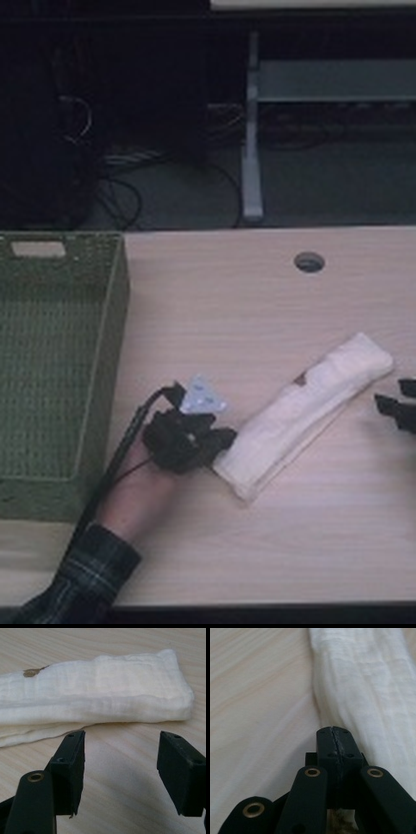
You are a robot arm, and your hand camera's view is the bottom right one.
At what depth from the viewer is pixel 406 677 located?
0.414ft

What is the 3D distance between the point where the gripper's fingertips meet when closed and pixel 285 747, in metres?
0.03

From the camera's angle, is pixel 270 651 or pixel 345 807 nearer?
pixel 345 807

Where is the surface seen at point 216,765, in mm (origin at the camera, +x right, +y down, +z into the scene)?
(-56, 20, 109)

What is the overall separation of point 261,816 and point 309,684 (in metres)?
0.10

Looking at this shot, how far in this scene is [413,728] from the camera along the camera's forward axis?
3.96 inches

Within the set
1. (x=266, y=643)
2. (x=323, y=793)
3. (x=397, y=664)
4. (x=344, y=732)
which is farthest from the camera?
(x=266, y=643)

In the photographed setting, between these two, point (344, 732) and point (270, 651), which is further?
point (270, 651)

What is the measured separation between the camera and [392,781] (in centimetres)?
6.6

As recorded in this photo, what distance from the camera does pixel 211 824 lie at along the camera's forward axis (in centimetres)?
9.6

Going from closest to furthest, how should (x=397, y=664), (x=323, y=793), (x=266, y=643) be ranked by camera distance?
(x=323, y=793) < (x=397, y=664) < (x=266, y=643)

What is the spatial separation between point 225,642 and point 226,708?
6.7cm

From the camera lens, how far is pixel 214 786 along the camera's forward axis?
0.10 meters

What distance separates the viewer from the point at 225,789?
4.08 inches

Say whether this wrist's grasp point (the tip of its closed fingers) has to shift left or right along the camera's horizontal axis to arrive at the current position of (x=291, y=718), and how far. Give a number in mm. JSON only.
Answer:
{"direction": "left", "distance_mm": 26}

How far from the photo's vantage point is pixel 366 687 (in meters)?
0.12

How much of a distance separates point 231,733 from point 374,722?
0.09 meters

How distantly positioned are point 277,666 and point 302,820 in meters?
0.12

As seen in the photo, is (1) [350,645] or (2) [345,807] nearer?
(2) [345,807]

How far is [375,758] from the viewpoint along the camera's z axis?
0.303ft

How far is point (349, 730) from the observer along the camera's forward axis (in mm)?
99

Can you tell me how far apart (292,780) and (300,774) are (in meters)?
0.04

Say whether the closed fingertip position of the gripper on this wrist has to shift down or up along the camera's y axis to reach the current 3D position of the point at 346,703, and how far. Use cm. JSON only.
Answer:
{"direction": "up", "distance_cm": 2.3}

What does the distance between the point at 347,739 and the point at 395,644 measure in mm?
106

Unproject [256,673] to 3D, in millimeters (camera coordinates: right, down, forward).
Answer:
(-43, -44, 142)

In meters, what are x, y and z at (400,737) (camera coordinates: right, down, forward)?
(0.047, 0.003, 0.098)

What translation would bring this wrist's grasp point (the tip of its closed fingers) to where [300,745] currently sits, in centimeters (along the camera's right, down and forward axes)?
(-1.9, 0.1, 0.4)
